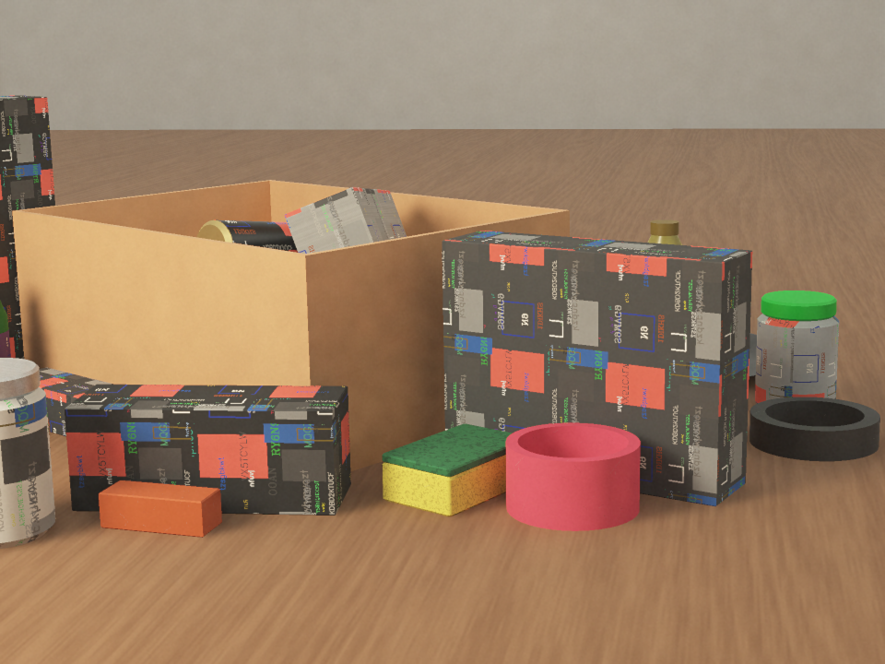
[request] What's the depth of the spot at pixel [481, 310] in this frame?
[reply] 107 cm.
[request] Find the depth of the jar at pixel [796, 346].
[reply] 120 cm.
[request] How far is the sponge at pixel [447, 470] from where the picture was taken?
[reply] 98 cm.
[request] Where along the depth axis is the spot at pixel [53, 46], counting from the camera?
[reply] 451 cm.
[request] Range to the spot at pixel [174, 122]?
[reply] 448 cm.
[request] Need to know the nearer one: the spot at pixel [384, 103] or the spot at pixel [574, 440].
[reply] The spot at pixel [574, 440].
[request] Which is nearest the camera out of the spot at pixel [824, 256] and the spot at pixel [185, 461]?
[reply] The spot at pixel [185, 461].
